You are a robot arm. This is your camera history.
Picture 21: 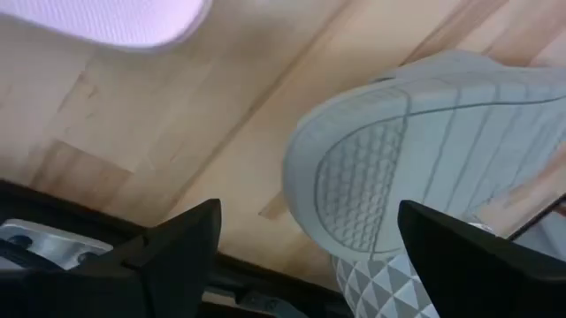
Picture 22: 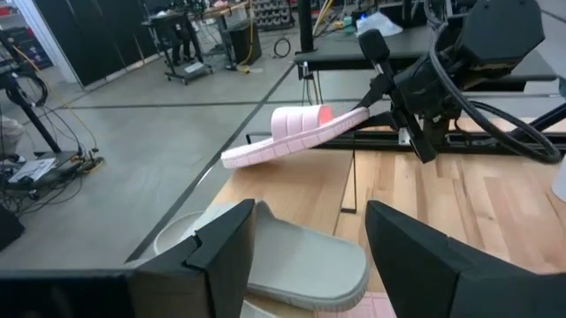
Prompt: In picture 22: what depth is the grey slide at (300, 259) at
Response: 30.7cm

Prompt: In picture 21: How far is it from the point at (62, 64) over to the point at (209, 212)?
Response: 10.3cm

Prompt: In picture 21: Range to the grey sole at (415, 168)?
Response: 12.8cm

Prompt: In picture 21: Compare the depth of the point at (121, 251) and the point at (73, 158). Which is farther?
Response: The point at (73, 158)

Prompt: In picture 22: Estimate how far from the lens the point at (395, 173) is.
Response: 65.9cm

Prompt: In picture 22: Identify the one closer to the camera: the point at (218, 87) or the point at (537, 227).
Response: The point at (537, 227)

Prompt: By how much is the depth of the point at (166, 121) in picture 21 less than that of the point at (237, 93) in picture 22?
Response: 351.1cm

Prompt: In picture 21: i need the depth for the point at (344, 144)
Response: 10.8cm

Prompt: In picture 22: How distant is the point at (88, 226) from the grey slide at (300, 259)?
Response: 226.8cm

